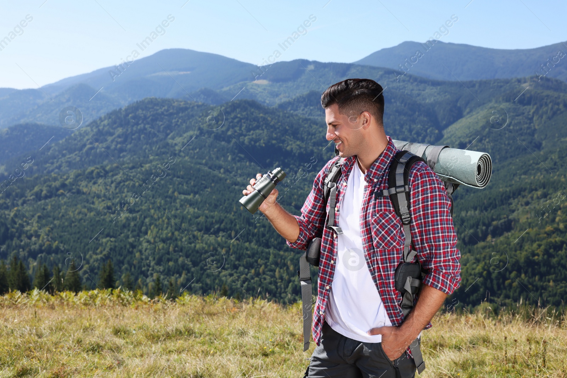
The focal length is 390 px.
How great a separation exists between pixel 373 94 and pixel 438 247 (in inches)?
32.8

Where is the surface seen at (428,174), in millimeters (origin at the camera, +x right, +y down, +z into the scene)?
(660, -68, 1781)

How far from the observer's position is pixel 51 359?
3.71m

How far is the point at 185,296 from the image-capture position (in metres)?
6.68

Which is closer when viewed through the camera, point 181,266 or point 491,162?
point 491,162

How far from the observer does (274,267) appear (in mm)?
72062

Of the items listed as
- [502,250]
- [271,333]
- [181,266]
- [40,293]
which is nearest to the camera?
[271,333]

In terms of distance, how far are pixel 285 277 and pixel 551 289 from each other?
38.1 m

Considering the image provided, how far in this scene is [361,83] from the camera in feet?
6.63

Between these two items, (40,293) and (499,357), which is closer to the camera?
(499,357)

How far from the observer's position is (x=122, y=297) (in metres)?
7.55

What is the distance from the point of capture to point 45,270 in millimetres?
34219

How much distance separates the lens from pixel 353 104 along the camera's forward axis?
2.02 m

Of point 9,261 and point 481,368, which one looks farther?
point 9,261

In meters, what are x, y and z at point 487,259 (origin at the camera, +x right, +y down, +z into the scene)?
(30.34, 10.49, 58.12)

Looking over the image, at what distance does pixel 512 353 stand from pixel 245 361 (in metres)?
2.49

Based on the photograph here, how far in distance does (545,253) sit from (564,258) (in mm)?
2329

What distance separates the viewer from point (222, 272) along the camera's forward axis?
236 feet

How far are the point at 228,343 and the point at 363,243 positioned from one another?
2.93 meters

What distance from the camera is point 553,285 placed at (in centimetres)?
5456

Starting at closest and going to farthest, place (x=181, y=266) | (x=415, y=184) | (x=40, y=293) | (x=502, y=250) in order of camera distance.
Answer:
(x=415, y=184), (x=40, y=293), (x=502, y=250), (x=181, y=266)

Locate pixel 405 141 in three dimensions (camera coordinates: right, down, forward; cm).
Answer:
(72, -28, 231)

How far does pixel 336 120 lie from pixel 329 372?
1.31 m
